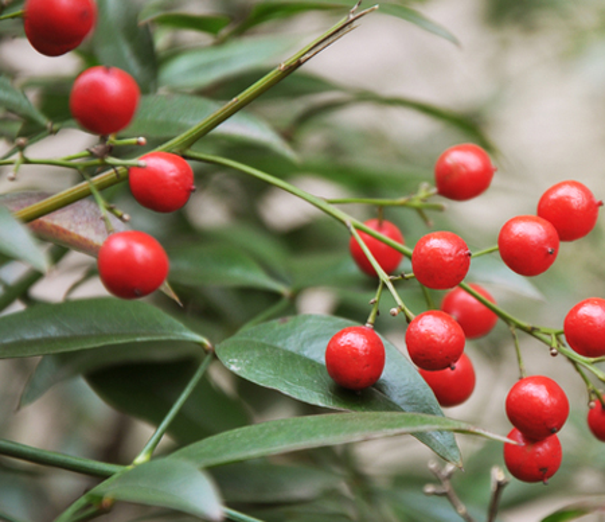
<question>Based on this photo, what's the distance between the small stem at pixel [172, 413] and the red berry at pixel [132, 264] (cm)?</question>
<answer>2.3 cm</answer>
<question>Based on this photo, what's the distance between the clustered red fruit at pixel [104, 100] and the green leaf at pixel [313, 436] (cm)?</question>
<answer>4.5 cm</answer>
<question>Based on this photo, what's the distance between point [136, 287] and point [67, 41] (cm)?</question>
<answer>3.1 cm</answer>
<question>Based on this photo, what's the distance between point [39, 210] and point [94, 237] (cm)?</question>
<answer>0.8 cm</answer>
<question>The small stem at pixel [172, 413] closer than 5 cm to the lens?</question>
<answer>No</answer>
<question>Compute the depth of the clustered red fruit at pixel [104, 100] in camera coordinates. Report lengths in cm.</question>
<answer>10.9 cm</answer>
